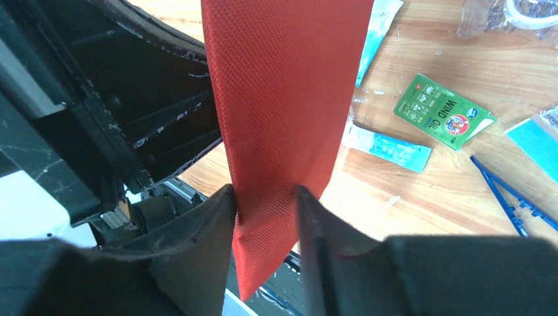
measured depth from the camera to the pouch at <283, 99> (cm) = 12
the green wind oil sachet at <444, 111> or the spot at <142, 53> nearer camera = spot at <142, 53>
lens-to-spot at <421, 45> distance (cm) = 23
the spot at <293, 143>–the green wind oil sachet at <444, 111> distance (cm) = 14
